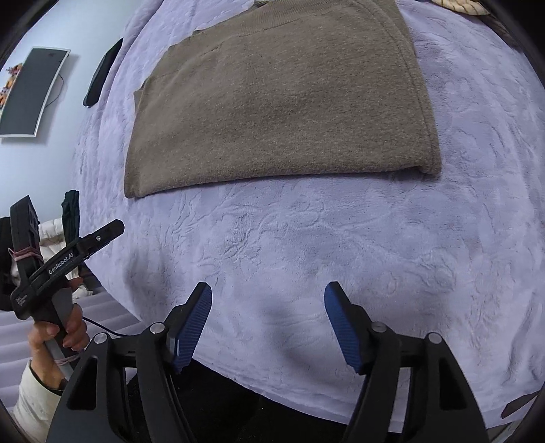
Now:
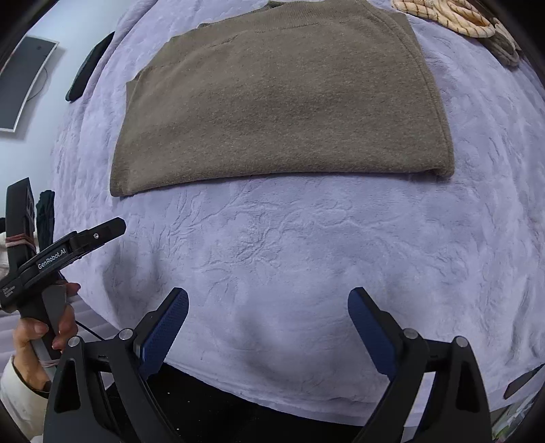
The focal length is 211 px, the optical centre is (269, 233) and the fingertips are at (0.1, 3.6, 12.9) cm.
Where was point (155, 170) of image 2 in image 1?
[160, 175]
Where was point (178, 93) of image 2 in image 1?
[174, 103]
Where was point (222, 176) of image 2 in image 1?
[211, 181]
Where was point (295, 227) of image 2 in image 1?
[271, 228]
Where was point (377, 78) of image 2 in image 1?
[354, 71]
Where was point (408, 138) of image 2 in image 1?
[385, 134]
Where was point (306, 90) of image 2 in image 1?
[280, 94]
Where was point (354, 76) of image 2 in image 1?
[329, 71]
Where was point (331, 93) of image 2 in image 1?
[305, 93]
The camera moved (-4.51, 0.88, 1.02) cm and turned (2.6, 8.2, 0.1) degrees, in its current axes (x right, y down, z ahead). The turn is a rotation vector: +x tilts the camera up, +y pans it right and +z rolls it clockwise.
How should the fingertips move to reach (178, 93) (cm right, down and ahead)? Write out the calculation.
In image 1: (174, 103)
Lens distortion: noticeable, but triangulation still works here
Corrected for the turn = (174, 103) rotated by (-2.6, -8.2, -0.1) degrees = (138, 107)
Shift in x = 138 − 178 = -40 px
Pixels from centre = 138 − 269 = -131 px
Depth = (focal length × move right − pixels from centre × move ahead) ÷ shift = (211 × (-4.51) − (-131) × 1.02) ÷ (-40) = (-951.61 − (-133.62)) ÷ (-40) = -817.99 ÷ (-40) = 20.4 cm
Right of the camera ≈ -11.6 cm
Down from the camera ≈ -17.8 cm
From the fingertips = (right, down, depth) − fingertips = (-11.6, -17.8, 20.4) − (0.1, 3.6, 12.9) = (-11.7, -21.4, 7.5) cm
Would closing now pinch that exact spot? no
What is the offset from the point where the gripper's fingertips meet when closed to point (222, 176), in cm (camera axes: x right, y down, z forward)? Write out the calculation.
In image 1: (211, 181)
Lens distortion: small
Corrected for the turn = (211, 181) rotated by (-2.6, -8.2, -0.1) degrees = (178, 189)
Shift in x = 178 − 222 = -44 px
Pixels from centre = 178 − 269 = -91 px
Depth = (focal length × move right − pixels from centre × move ahead) ÷ shift = (211 × (-4.51) − (-91) × 1.02) ÷ (-44) = (-951.61 − (-92.82)) ÷ (-44) = -858.79 ÷ (-44) = 19.5 cm
Right of the camera ≈ -4.6 cm
Down from the camera ≈ -5.5 cm
From the fingertips = (right, down, depth) − fingertips = (-4.6, -5.5, 19.5) − (0.1, 3.6, 12.9) = (-4.7, -9.1, 6.6) cm
Would closing now pinch that exact spot? no
